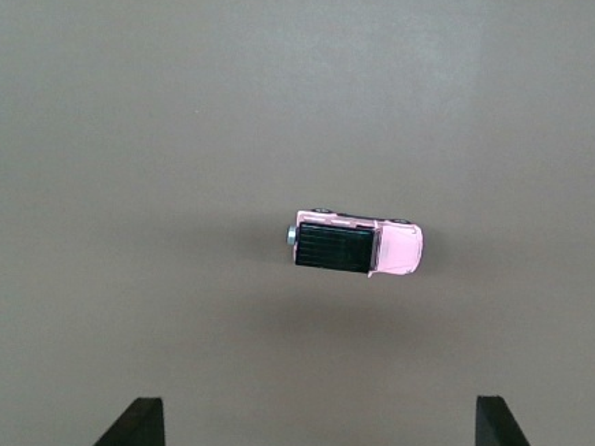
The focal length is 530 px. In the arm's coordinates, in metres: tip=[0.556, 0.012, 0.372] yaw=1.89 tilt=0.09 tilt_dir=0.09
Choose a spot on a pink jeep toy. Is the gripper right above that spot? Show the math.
Pink jeep toy: at (333, 241)
Spot straight below the gripper: (351, 202)
Error right in the image ≈ -0.016 m
Error up in the image ≈ -0.027 m
Image right, in the arm's axes = (cos(yaw), sin(yaw)) = (cos(1.89), sin(1.89)) = (-0.314, 0.949)
Image up, in the arm's axes = (-sin(yaw), cos(yaw)) = (-0.949, -0.314)
Move = error right × image right + error up × image up = -0.016 × (-0.314, 0.949) + (-0.027) × (-0.949, -0.314) = (0.031, -0.007) m
Goal = tip + move = (0.556, 0.012) + (0.031, -0.007) = (0.587, 0.005) m
Length of the move = √(0.031² + (-0.007)²) = 0.032 m
Lined up (within 0.02 m)? 0.032 ≥ 0.02, so no
